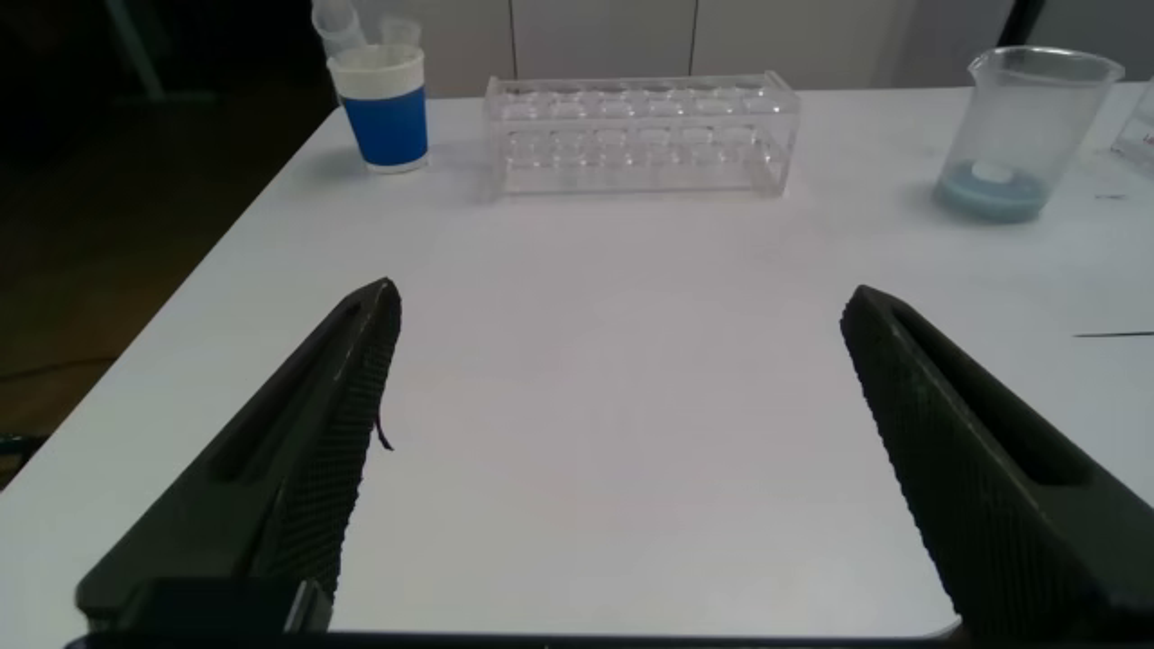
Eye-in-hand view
Find the true width of the white-and-blue paper cup at (379, 71). -> 6.3 cm
longest dimension the white-and-blue paper cup at (379, 71) -> 10.1 cm
